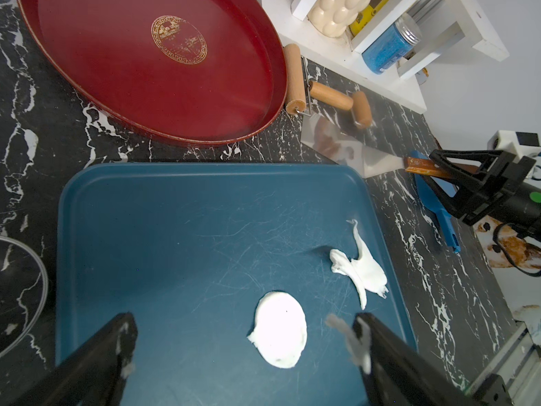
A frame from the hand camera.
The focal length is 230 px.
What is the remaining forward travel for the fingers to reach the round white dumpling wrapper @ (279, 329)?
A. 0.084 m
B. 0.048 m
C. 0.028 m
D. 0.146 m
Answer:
A
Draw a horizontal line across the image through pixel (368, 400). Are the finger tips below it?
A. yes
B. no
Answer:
B
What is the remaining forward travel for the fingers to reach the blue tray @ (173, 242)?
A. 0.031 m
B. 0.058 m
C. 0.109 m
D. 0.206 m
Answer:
C
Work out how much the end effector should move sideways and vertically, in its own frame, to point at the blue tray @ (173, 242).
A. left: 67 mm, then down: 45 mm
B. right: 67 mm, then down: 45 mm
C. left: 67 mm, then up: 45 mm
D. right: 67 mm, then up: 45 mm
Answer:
A
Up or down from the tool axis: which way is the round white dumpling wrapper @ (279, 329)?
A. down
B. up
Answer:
A
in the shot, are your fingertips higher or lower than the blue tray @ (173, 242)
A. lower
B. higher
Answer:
A
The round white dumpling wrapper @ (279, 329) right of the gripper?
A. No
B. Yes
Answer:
B
